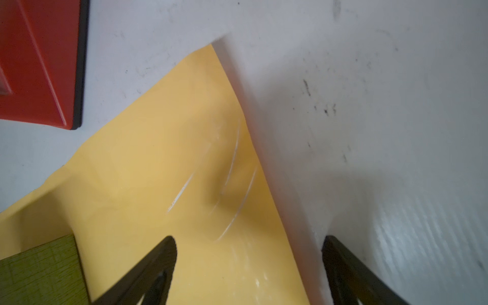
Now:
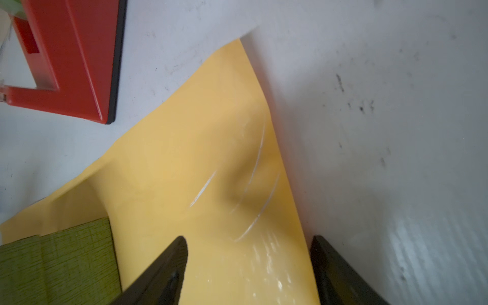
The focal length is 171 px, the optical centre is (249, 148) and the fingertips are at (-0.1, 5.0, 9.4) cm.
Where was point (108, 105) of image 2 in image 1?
[73, 110]
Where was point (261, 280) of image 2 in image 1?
[240, 278]
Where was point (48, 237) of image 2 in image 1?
[1, 263]
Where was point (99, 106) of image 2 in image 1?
[62, 111]
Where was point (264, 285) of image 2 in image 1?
[242, 284]
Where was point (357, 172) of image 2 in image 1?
[324, 168]
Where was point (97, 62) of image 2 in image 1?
[58, 62]
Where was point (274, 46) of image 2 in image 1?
[245, 51]
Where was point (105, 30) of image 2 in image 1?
[66, 28]
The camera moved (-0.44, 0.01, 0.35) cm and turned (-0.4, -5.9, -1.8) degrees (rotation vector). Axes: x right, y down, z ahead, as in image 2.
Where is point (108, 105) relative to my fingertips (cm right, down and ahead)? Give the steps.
Match in image 1: (73, 110)
Lens distortion: small
Corrected for the turn = (73, 110) rotated by (0.4, 5.9, 1.8) degrees = (107, 108)
Shift in y = 108 - 105 = 3 px, too small to triangulate
Depth by eye ≈ 17.3 cm
Right of the camera ≈ -14.4 cm
Down from the camera ≈ -4.1 cm
From the fingertips = (right, down, depth) - fingertips = (-14.4, -4.1, 17.3) - (-0.1, 5.0, 9.4) = (-14.3, -9.1, 7.9) cm
Is that point where the fingertips would close? no
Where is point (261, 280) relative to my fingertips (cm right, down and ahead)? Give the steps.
Match in image 1: (240, 278)
Lens distortion: small
Corrected for the turn = (240, 278) rotated by (0.4, 5.9, 1.8) degrees = (254, 276)
Shift in x = 254 - 261 = -7 px, too small to triangulate
Depth by eye ≈ 11.4 cm
Right of the camera ≈ 0.8 cm
Down from the camera ≈ 8.3 cm
From the fingertips = (right, down, depth) - fingertips = (0.8, 8.3, 11.4) - (-0.1, 5.0, 9.4) = (0.9, 3.3, 2.0) cm
Is that point where the fingertips would close? no
